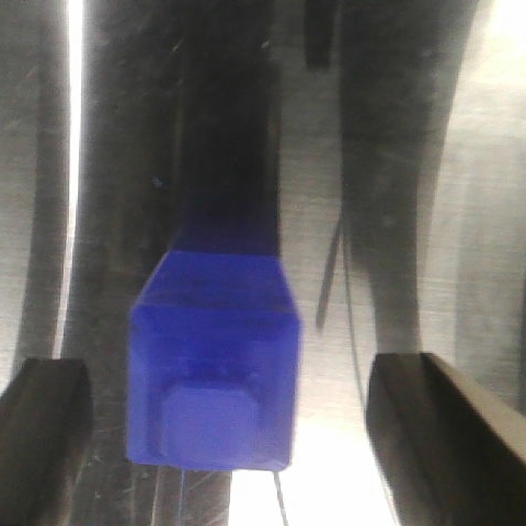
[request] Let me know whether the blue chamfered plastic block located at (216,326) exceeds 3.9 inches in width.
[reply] no
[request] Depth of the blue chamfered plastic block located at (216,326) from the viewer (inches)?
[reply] 5.4 inches
